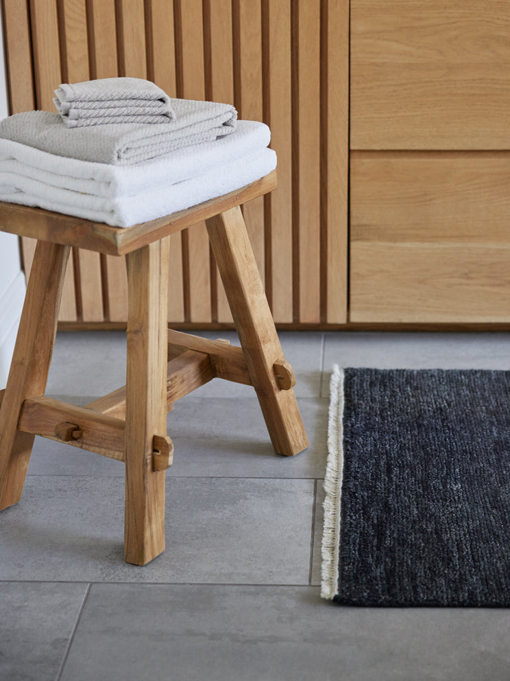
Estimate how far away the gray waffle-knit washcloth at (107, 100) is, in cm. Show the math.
Edge pixels: (54, 104), (170, 99)
True size ≈ 15.7 cm
Apparent size = sqrt((170 - 54)^2 + (104 - 99)^2) = 116 px
Focal length ≈ 1680 px
Distance = focal length * true size / apparent size = 1680 * 15.7 / 116 = 227.4 cm
